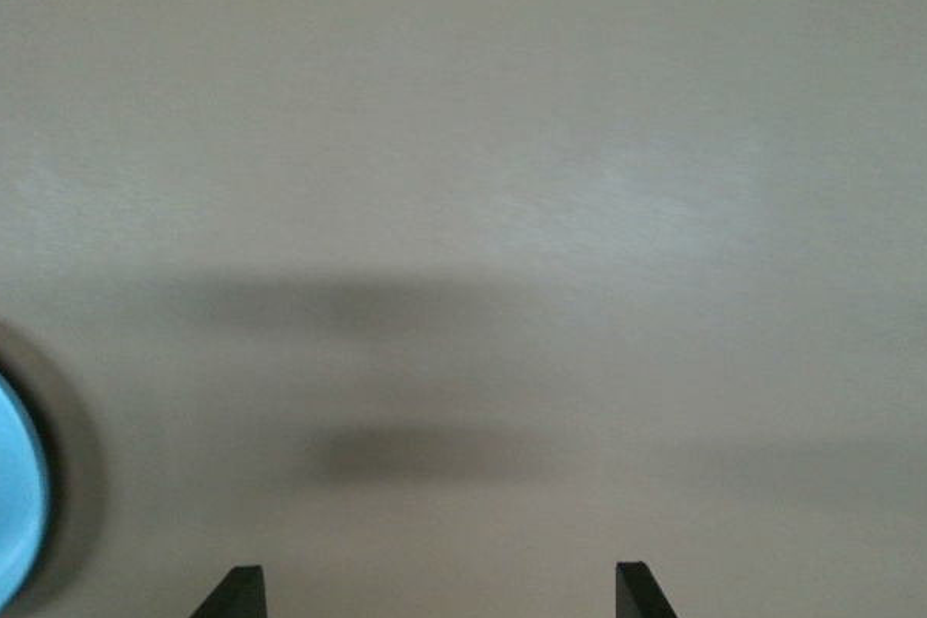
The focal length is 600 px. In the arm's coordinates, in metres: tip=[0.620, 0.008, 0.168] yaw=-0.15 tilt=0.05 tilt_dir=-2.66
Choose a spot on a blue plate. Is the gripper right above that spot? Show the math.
Blue plate: at (17, 478)
Where the gripper would land: (470, 418)
Gap right in the picture ≈ -0.260 m
Gap up in the picture ≈ -0.034 m
Picture right, in the arm's axes = (cos(yaw), sin(yaw)) = (cos(-0.15), sin(-0.15)) = (0.989, -0.149)
Picture up, in the arm's axes = (-sin(yaw), cos(yaw)) = (0.149, 0.989)
Move = gap right * picture right + gap up * picture up = -0.260 * (0.989, -0.149) + (-0.034) * (0.149, 0.989) = (-0.262, 0.005) m
New position = tip + move = (0.620, 0.008) + (-0.262, 0.005) = (0.358, 0.013) m
Length of the move = sqrt((-0.262)^2 + 0.005^2) = 0.262 m
Lined up (within 0.02 m)? 0.262 >= 0.02, so no
